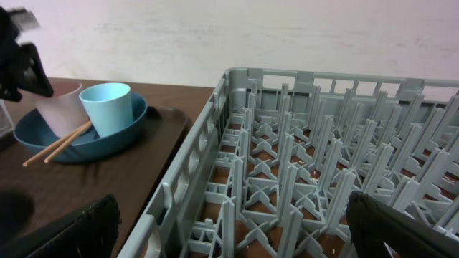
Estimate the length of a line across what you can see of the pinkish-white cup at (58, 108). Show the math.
Physical span ≈ 6.7 cm
Opposite edges: (44, 118), (78, 96)
Span in pixels = √((78 - 44)² + (118 - 96)²) = 40 px
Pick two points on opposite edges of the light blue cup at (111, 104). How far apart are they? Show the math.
Physical span ≈ 7.0 cm
Opposite edges: (89, 116), (130, 96)
Span in pixels = √((130 - 89)² + (116 - 96)²) = 46 px
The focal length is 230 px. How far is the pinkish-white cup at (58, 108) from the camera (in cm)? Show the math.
Depth = focal length · physical span / span in pixels = 230 · 6.7 / 40 = 38.5 cm
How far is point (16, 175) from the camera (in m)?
0.335
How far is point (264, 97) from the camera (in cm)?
48.0
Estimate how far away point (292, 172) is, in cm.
22.8
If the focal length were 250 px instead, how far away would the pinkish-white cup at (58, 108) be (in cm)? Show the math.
Depth = focal length · physical span / span in pixels = 250 · 6.7 / 40 = 41.9 cm
